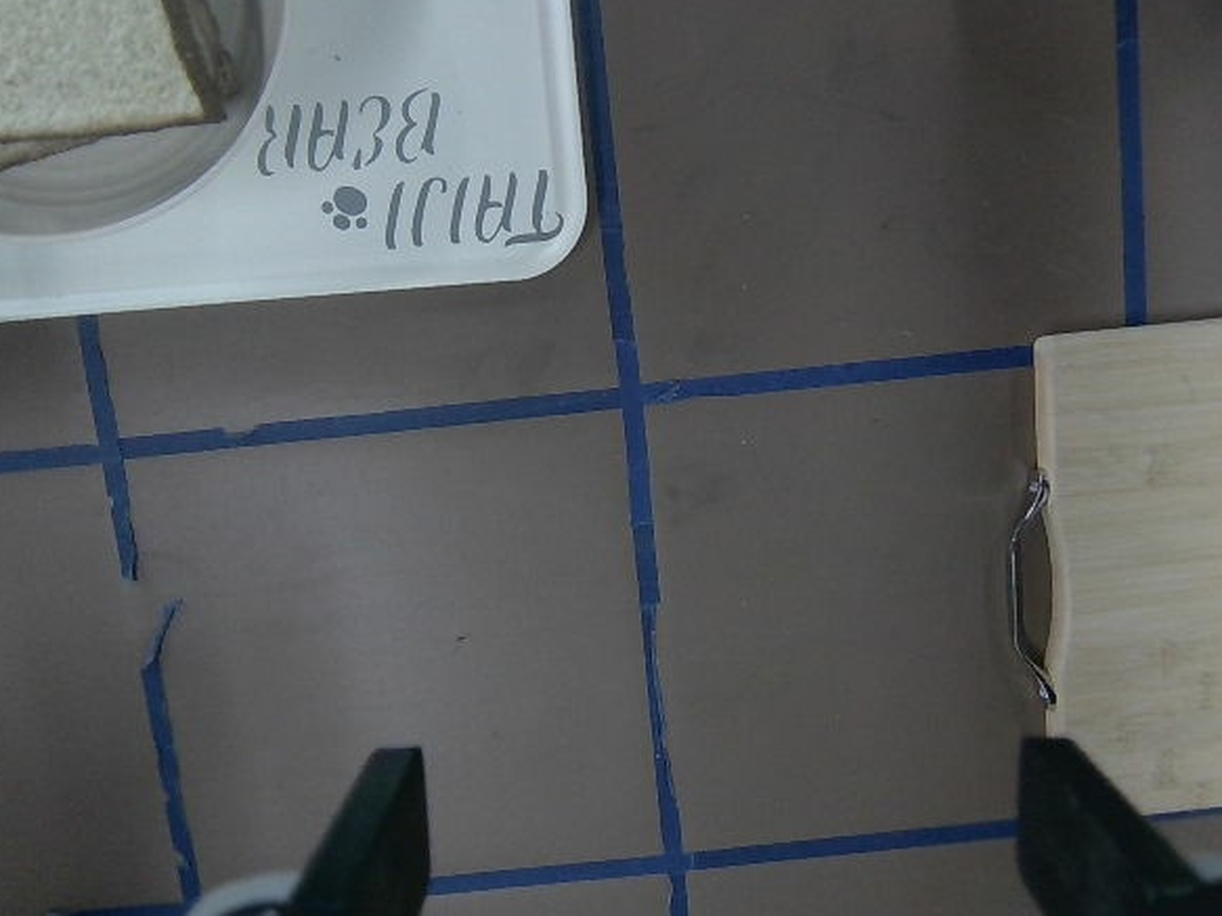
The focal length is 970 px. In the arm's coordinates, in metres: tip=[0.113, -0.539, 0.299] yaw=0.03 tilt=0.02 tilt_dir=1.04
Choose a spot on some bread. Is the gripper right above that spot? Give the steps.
Bread: pixel (91, 24)
Going straight down, the gripper lands at: (662, 478)
Gap right in the image ≈ -0.184 m
Gap up in the image ≈ 0.173 m
Image right, in the arm's axes = (cos(yaw), sin(yaw)) = (cos(0.03), sin(0.03)) = (1.000, 0.030)
Image up, in the arm's axes = (-sin(yaw), cos(yaw)) = (-0.030, 1.000)
Move = gap right * image right + gap up * image up = -0.184 * (1.000, 0.030) + 0.173 * (-0.030, 1.000) = (-0.189, 0.167) m
New position = tip + move = (0.113, -0.539) + (-0.189, 0.167) = (-0.076, -0.372) m
Distance to move = sqrt((-0.189)^2 + 0.167^2) = 0.252 m
Lined up (within 0.02 m)? 0.252 >= 0.02, so no
